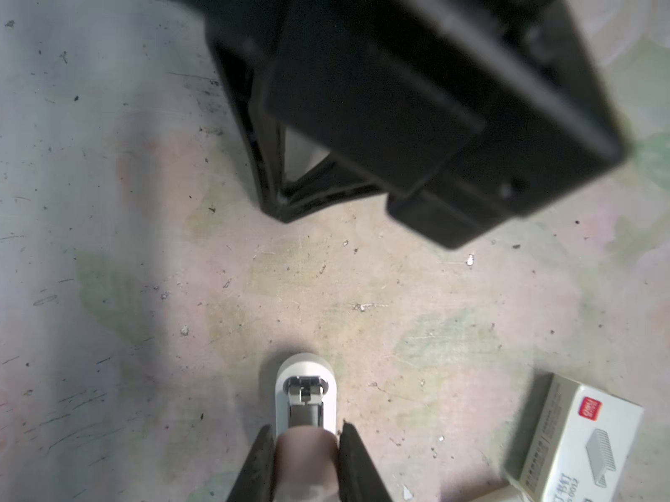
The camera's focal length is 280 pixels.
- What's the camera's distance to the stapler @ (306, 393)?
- 108 mm
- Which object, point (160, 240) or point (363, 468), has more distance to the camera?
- Point (160, 240)
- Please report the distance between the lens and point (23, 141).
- 131 mm
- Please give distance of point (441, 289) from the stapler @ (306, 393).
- 81 mm
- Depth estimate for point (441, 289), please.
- 145 mm
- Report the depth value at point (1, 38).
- 133 mm
